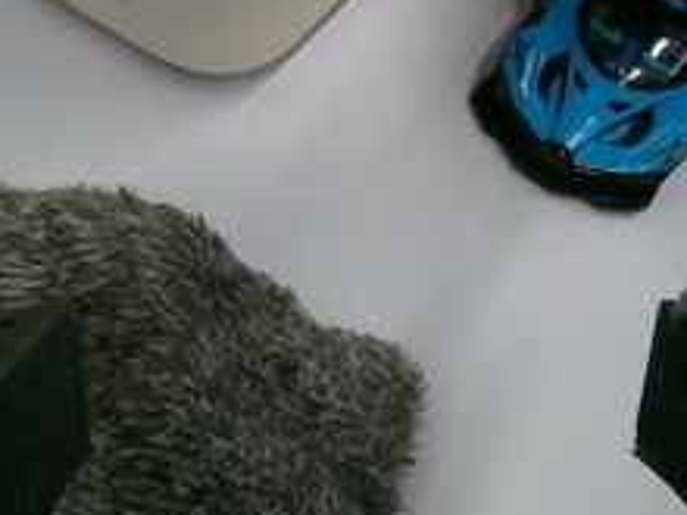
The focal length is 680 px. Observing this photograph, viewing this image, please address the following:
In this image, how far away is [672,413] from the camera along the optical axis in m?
0.091

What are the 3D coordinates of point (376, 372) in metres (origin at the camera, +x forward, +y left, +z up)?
(0.150, -0.007, -0.026)

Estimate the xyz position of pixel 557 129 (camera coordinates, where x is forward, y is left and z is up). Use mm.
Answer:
(213, -65, 39)

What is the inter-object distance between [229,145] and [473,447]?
11.3 centimetres

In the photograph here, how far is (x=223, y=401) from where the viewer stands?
11.5cm

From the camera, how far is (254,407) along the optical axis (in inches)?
4.98

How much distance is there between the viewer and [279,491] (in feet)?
0.379

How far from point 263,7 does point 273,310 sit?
0.093 m

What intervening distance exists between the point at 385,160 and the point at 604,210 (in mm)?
73

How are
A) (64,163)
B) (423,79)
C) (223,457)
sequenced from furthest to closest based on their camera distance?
(423,79), (64,163), (223,457)

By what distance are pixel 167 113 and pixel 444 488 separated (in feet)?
0.449

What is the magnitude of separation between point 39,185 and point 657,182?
0.187 m

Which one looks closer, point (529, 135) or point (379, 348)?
point (379, 348)

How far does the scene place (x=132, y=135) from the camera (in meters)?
0.204

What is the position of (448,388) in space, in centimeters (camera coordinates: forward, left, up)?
(18.6, -2.8, -3.6)

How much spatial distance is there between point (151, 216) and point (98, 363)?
2.9 centimetres

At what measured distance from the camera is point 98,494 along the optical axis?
10.6 centimetres

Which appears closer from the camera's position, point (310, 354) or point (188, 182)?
point (310, 354)

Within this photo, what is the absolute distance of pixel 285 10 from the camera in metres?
0.199

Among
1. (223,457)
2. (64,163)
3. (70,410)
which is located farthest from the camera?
(64,163)

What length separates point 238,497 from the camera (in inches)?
4.31

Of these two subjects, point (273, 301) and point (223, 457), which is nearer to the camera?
point (223, 457)

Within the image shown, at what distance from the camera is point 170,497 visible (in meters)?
0.102
